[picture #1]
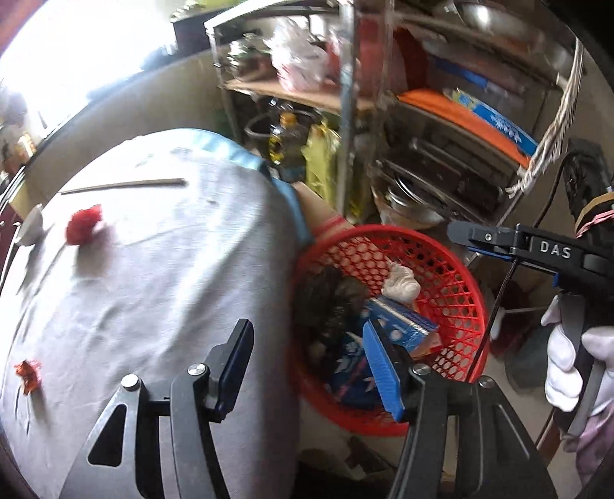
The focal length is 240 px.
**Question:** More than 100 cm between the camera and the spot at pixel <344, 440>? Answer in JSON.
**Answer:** {"result": false}

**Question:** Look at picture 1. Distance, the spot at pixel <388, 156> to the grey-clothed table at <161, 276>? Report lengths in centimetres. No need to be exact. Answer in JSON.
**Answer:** {"result_cm": 51}

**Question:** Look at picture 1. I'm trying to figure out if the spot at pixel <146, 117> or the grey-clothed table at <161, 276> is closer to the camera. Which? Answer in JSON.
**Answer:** {"result": "grey-clothed table at <161, 276>"}

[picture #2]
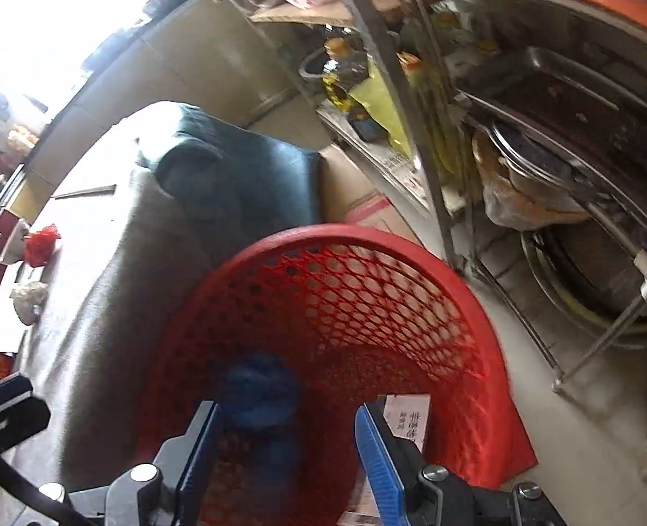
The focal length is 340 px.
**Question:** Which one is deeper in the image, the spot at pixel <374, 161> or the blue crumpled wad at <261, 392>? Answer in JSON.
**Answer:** {"result": "spot at pixel <374, 161>"}

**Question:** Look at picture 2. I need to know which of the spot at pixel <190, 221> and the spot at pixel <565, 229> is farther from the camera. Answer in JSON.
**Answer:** {"result": "spot at pixel <565, 229>"}

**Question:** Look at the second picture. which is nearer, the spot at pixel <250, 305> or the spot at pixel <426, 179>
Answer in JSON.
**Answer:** {"result": "spot at pixel <250, 305>"}

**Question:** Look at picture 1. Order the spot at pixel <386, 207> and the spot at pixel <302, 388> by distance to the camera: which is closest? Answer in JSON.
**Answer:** {"result": "spot at pixel <302, 388>"}

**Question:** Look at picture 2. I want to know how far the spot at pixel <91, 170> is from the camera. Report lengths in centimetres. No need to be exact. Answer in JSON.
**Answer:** {"result_cm": 47}

